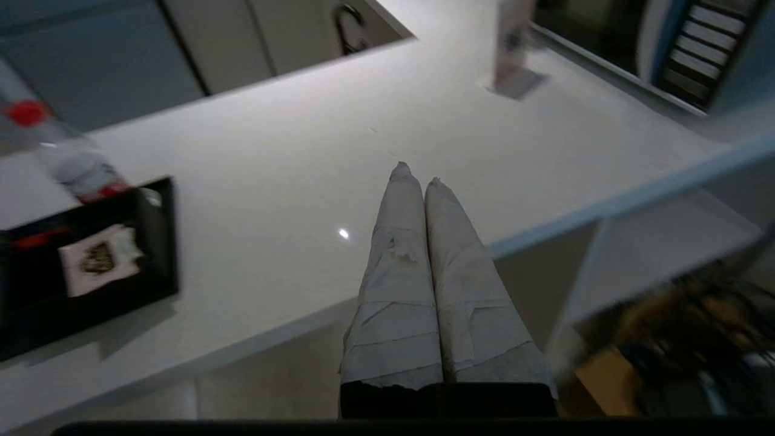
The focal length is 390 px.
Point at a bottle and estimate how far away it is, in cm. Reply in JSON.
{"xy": [71, 158], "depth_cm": 47.8}
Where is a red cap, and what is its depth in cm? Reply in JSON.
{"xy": [25, 111], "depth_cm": 44.3}
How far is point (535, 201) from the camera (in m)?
0.537
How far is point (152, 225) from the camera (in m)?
0.510
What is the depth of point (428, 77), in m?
0.792
